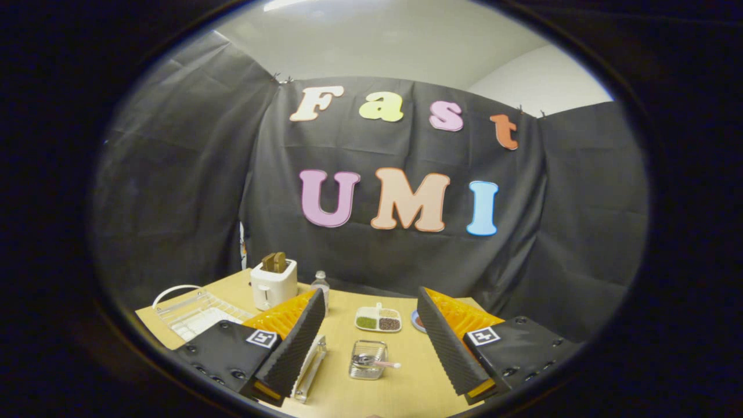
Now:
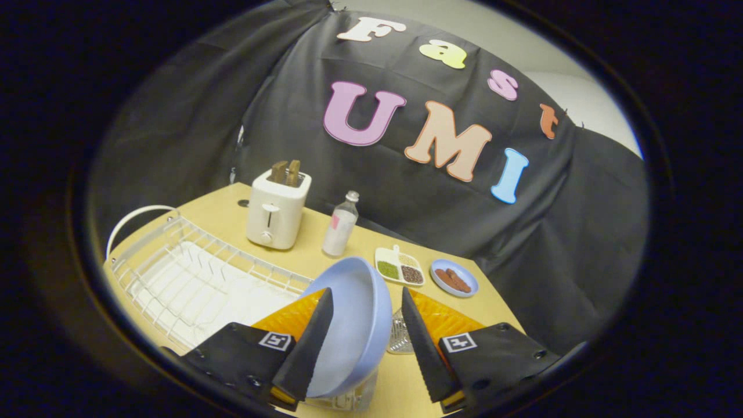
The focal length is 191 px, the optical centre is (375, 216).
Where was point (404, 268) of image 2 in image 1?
[382, 320]
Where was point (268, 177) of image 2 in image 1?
[261, 268]
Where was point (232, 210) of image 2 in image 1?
[243, 289]
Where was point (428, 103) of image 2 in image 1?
[378, 172]
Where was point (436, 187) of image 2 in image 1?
[413, 244]
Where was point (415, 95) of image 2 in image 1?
[367, 166]
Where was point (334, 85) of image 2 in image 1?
[301, 174]
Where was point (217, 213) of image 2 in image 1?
[233, 291]
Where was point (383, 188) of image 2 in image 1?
[365, 257]
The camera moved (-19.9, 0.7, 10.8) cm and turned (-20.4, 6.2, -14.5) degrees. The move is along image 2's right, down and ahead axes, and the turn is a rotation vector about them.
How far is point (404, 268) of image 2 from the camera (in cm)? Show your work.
Same point in image 1: (382, 320)
Lens distortion: too large to triangulate
Depth ≈ 55.1 cm
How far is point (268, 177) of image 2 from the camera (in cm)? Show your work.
Same point in image 1: (261, 268)
Lens distortion: too large to triangulate
Depth ≈ 43.5 cm
